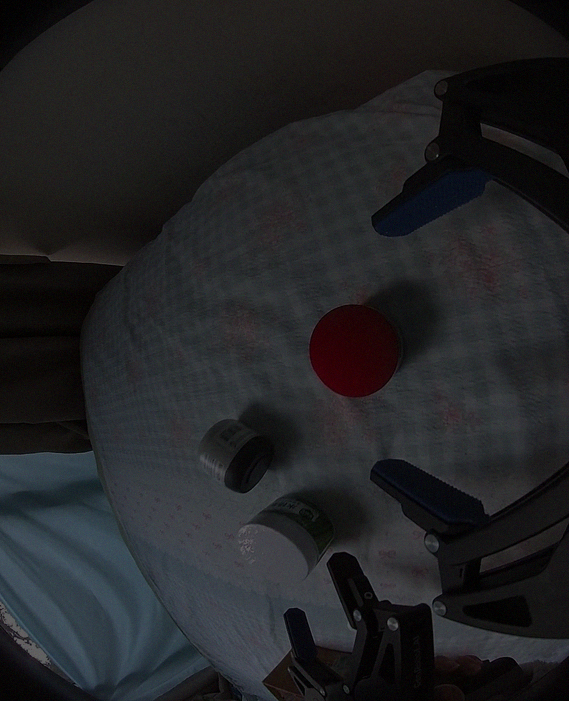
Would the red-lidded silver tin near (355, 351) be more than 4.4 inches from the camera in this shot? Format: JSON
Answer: {"result": true}
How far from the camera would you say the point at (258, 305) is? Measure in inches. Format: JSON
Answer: {"result_in": 8.6}
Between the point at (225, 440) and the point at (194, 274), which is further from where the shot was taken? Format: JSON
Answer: {"result": "point at (194, 274)"}
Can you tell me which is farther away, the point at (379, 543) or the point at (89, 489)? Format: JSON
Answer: {"result": "point at (89, 489)"}
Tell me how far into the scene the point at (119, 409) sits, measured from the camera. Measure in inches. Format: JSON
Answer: {"result_in": 14.0}
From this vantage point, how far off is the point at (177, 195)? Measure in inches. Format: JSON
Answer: {"result_in": 16.8}
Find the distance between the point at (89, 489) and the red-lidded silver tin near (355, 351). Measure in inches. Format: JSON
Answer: {"result_in": 36.6}
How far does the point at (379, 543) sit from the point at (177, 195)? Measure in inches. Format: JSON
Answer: {"result_in": 24.2}
